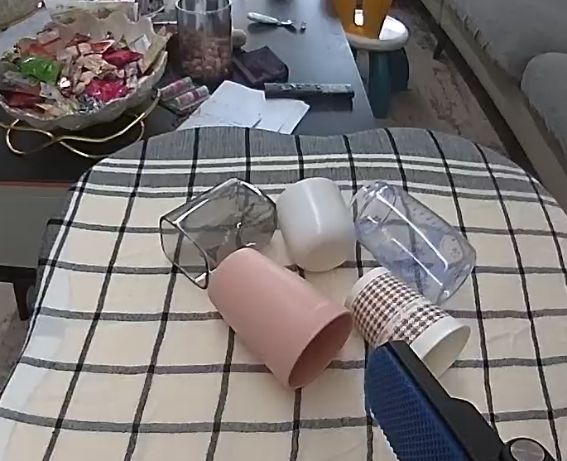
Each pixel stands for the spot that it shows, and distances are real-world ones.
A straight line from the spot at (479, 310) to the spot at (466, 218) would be 12cm long.
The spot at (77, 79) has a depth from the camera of 70cm.
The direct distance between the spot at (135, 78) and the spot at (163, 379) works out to 52cm.
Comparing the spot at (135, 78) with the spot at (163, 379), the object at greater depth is the spot at (135, 78).
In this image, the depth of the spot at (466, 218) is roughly 55cm.
